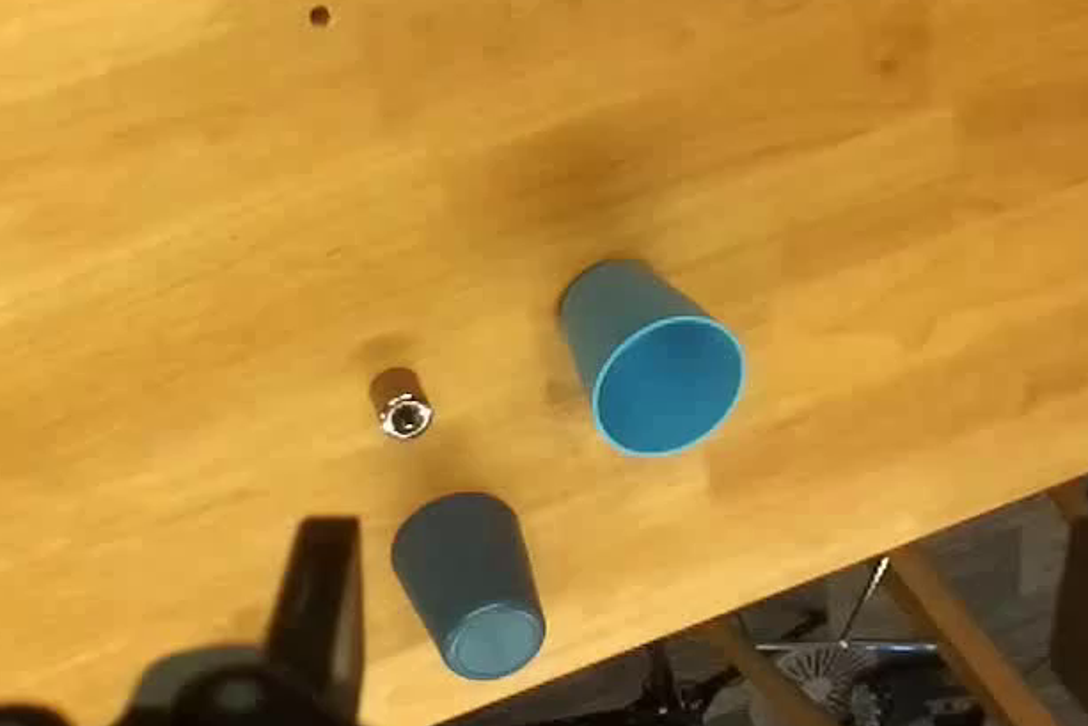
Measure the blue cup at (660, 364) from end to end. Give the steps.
Physical span ≈ 9.9 cm
Endpoints: (623, 260), (689, 446)
Span in pixels = √((689 - 623)² + (446 - 260)²) = 197 px
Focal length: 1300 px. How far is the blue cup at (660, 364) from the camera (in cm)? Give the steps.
Depth = focal length × physical span / span in pixels = 1300 × 9.9 / 197 = 65.3 cm
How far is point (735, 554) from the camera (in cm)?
80.0
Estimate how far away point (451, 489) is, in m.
0.715
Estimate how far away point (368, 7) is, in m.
0.560
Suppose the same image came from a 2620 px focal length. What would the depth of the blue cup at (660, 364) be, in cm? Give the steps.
Depth = focal length × physical span / span in pixels = 2620 × 9.9 / 197 = 131.7 cm
